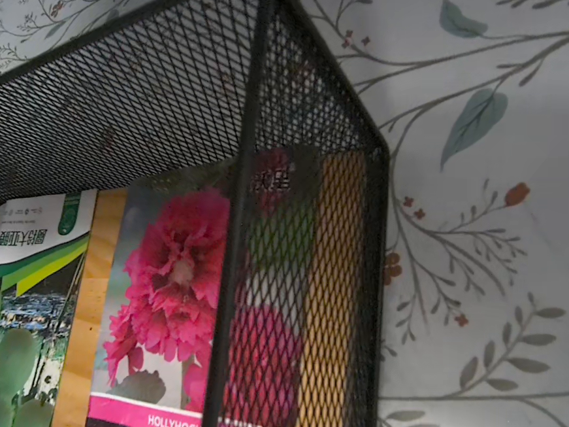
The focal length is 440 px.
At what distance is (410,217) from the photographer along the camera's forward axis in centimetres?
17.1

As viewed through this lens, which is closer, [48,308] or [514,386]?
[514,386]

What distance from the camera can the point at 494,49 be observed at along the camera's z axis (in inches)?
6.87

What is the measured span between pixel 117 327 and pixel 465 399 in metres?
0.156

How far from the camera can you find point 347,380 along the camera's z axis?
0.143 metres

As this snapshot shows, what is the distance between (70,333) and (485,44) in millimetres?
233

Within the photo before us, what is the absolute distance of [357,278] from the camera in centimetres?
15.2

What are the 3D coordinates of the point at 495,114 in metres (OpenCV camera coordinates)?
(0.078, -0.033, 0.167)

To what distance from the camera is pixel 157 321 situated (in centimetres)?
19.5

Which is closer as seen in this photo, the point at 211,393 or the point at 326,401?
the point at 211,393

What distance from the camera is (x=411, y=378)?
15.2cm

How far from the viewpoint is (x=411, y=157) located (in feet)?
0.584

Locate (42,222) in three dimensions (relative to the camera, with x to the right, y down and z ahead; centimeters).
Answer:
(-15.3, 0.6, 27.4)

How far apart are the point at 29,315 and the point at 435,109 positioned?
0.790 ft

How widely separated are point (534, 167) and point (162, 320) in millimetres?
158

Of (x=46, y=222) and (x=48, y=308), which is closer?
(x=48, y=308)

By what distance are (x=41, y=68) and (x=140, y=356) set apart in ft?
0.383

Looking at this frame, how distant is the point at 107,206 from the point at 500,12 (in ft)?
0.675

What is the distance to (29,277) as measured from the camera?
263mm

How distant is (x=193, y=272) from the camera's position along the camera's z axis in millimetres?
191

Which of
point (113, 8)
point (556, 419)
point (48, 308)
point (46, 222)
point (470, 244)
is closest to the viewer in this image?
point (556, 419)

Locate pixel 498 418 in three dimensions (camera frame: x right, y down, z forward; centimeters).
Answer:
(6.7, 6.1, 13.6)

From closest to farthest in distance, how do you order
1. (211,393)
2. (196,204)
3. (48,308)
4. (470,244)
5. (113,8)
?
(211,393), (470,244), (196,204), (48,308), (113,8)
